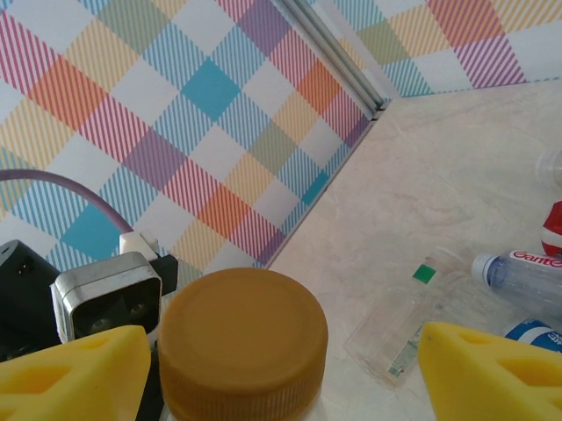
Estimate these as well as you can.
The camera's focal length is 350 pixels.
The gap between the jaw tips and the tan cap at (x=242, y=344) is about 1.7 centimeters.
